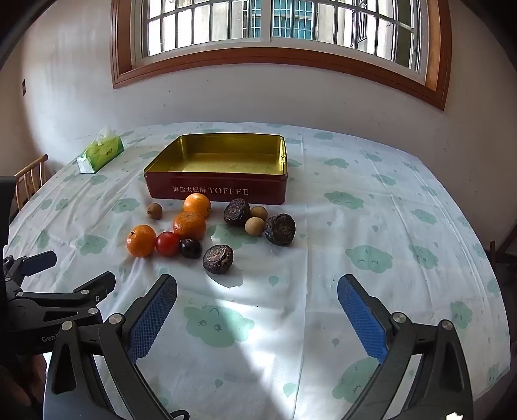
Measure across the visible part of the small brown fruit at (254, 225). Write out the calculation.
True size ≈ 2.5 cm
Edge pixels: (245, 224), (264, 227)
Size in the image = √((264 - 245)² + (227 - 224)²) = 19 px
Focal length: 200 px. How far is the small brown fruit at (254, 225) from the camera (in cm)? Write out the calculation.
Distance from the camera = focal length · true size / size in the image = 200 · 2.5 / 19 = 26.3 cm
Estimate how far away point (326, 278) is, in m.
0.211
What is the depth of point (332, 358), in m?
0.144
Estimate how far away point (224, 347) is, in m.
0.155
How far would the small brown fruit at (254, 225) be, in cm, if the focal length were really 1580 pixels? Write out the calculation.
Distance from the camera = focal length · true size / size in the image = 1580 · 2.5 / 19 = 207.9 cm
